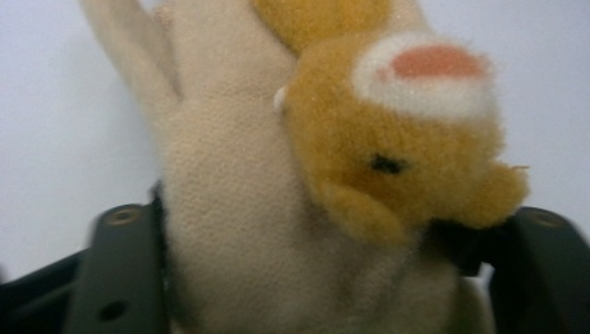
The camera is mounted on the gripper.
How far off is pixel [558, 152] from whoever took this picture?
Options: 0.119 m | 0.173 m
0.119 m

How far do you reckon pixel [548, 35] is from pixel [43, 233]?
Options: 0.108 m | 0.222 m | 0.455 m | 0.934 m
0.222 m

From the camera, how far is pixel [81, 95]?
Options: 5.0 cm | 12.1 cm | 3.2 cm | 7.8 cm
12.1 cm

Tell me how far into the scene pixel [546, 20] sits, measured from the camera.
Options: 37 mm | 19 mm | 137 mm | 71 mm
137 mm

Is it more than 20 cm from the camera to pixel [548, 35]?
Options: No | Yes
No

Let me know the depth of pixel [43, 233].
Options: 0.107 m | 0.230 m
0.107 m

